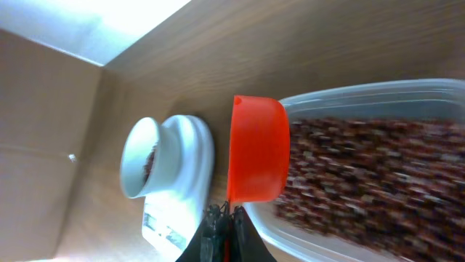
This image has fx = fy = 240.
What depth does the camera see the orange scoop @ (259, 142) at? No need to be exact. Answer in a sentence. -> The depth is 11cm.
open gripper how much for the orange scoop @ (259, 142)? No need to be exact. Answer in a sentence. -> I'd estimate 3cm.
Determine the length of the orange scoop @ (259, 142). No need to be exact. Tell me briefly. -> Roughly 5cm at its longest.
